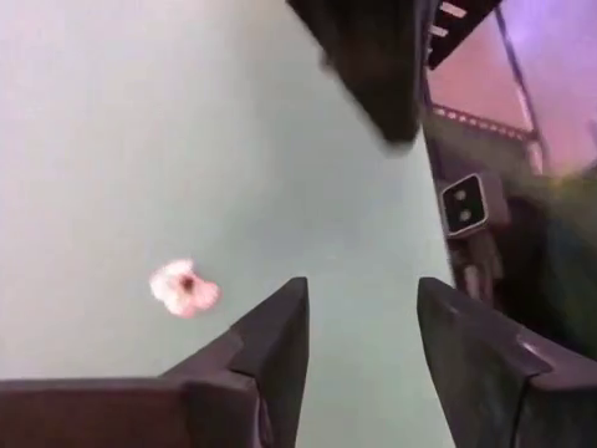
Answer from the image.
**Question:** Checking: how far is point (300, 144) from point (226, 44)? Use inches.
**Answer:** 4.0 in

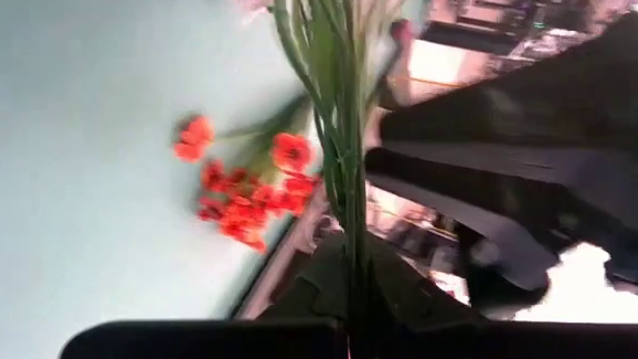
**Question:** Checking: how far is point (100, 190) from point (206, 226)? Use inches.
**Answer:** 4.9 in

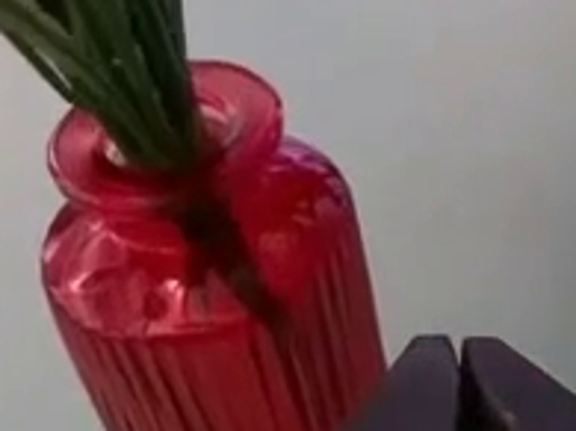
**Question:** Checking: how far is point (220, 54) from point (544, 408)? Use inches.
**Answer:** 12.8 in

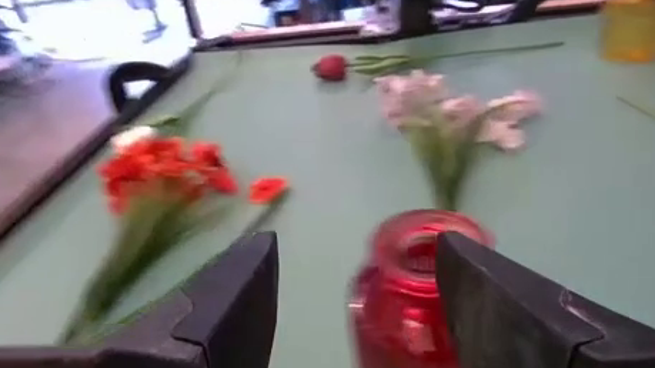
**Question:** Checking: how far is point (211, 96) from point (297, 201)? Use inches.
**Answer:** 11.6 in

